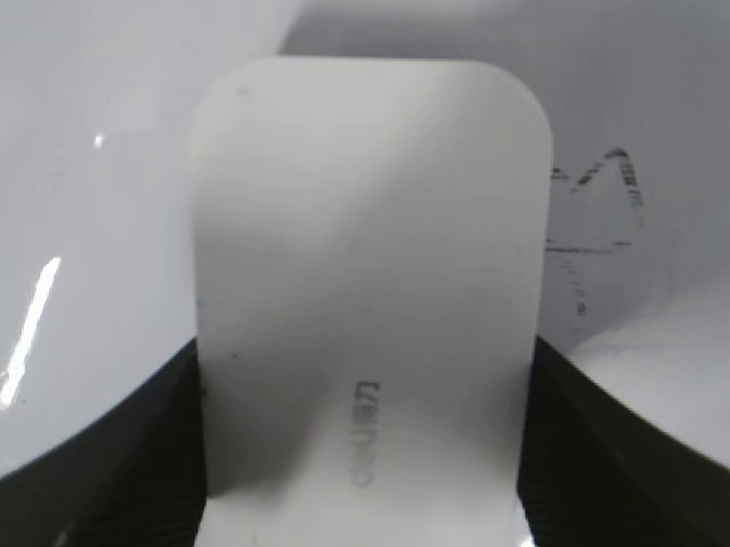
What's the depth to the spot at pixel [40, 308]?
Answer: 0.147 metres
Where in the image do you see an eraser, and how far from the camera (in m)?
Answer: [366, 275], 0.095 metres
